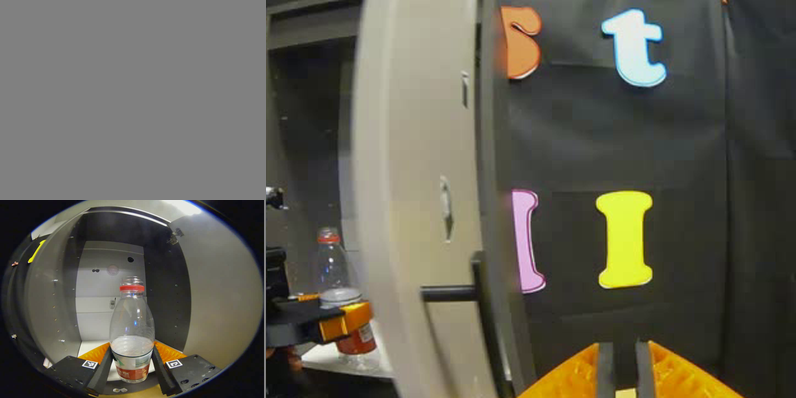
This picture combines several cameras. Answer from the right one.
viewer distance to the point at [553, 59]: 104.7 centimetres
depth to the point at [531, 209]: 103.8 centimetres
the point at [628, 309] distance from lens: 104.8 centimetres
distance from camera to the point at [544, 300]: 103.8 centimetres
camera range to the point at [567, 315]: 104.1 centimetres
